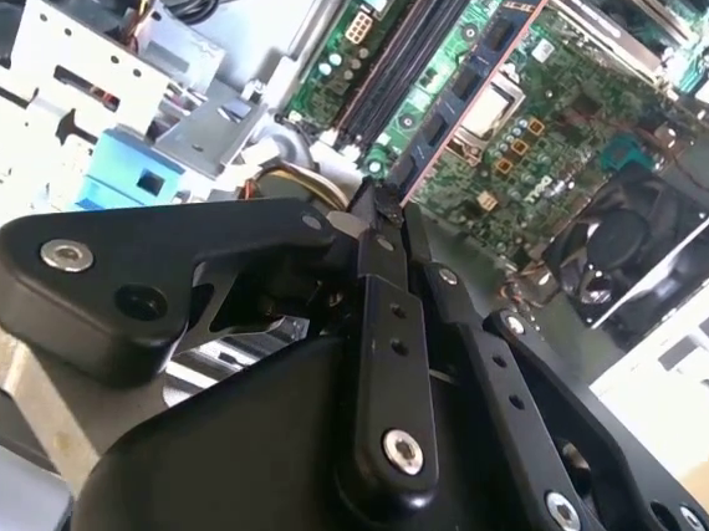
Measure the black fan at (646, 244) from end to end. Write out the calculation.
Actual size ≈ 9.0 cm
Edge pixels: (578, 313), (691, 200)
Size in pixels = √((691 − 578)² + (313 − 200)²) = 160 px
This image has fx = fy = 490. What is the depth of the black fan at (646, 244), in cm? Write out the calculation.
Distance = focal length × actual size ÷ size in pixels = 490 × 9.0 ÷ 160 = 27.6 cm
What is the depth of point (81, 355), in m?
0.065
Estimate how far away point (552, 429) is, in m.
0.097
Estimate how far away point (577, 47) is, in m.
0.318
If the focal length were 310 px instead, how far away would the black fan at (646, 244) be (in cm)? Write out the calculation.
Distance = focal length × actual size ÷ size in pixels = 310 × 9.0 ÷ 160 = 17.4 cm
